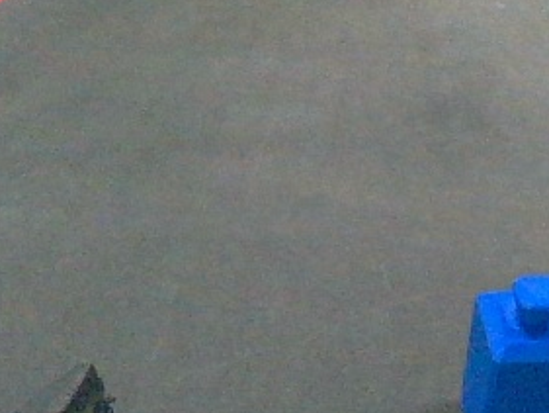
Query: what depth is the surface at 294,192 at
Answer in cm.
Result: 57.9 cm
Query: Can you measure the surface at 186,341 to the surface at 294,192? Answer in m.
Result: 0.174 m
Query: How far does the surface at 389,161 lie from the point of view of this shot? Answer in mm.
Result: 622 mm
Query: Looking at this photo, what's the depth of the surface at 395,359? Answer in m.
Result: 0.417 m
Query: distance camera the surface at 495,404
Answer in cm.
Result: 32.6 cm
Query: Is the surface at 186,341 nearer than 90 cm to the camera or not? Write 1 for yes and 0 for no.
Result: 1
